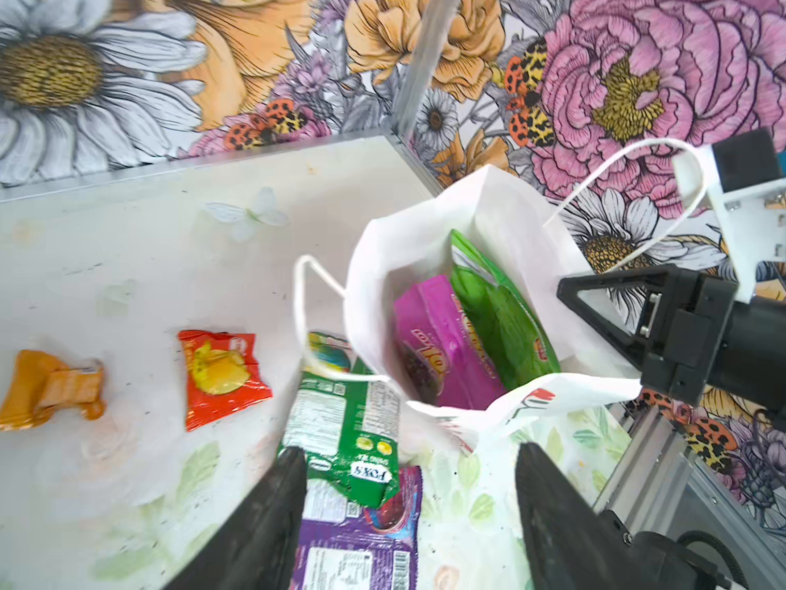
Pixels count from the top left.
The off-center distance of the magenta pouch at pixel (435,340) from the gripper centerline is 18 mm to the right.
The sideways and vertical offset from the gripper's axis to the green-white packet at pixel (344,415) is 80 mm to the left and 226 mm down.
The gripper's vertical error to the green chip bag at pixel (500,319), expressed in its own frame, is 115 mm down.
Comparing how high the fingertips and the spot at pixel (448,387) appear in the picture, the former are lower.
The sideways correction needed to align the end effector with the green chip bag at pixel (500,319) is 86 mm to the right.
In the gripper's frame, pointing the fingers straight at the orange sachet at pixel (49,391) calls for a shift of 348 mm to the left and 159 mm down.
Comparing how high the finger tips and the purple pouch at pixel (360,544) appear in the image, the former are higher.
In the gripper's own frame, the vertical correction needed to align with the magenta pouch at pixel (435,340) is 116 mm down.
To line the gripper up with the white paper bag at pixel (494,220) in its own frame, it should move 76 mm to the right and 24 mm down.
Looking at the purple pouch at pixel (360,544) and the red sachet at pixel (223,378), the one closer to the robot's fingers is the purple pouch.
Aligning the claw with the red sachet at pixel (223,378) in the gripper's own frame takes 210 mm to the left and 183 mm down.
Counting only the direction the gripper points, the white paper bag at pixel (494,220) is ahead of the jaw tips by 256 mm.
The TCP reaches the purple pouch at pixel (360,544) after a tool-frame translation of 53 mm to the left, 281 mm down and 124 mm forward.
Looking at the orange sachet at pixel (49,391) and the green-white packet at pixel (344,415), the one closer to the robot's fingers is the green-white packet.
